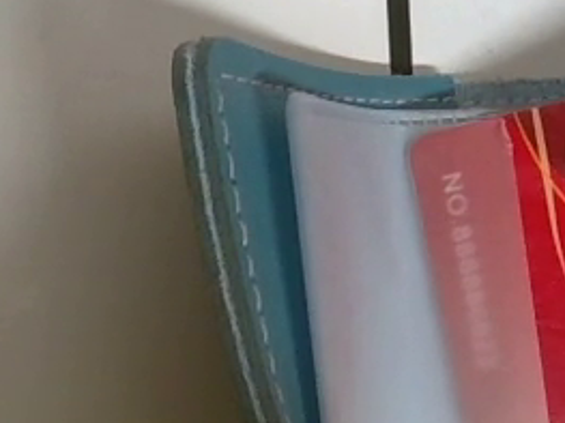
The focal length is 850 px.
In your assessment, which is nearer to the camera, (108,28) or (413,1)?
(108,28)

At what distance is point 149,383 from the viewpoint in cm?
9.6

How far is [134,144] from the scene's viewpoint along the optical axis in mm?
97

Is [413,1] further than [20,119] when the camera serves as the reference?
Yes

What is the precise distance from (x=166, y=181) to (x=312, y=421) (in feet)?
0.105

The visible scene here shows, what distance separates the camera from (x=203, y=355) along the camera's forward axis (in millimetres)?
99

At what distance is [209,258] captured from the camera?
0.295 ft

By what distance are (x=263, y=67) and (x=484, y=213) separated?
35 millimetres

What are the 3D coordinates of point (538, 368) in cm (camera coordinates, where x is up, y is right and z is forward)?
(-2.1, 3.5, 11.2)

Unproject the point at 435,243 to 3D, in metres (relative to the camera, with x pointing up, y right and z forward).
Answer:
(-0.004, 0.020, 0.109)

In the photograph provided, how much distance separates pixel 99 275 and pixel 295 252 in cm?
2.2

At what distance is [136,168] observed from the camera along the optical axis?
0.097m

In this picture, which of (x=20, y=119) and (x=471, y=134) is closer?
(x=20, y=119)

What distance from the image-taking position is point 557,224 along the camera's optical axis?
4.49 inches

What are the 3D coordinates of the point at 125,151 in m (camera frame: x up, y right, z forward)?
(0.006, -0.017, 0.096)

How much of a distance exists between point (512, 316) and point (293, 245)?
0.034m

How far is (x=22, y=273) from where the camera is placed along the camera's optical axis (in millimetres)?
89

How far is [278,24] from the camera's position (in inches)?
4.26

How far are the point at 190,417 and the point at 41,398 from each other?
18 millimetres

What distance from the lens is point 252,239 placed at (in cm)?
9.3
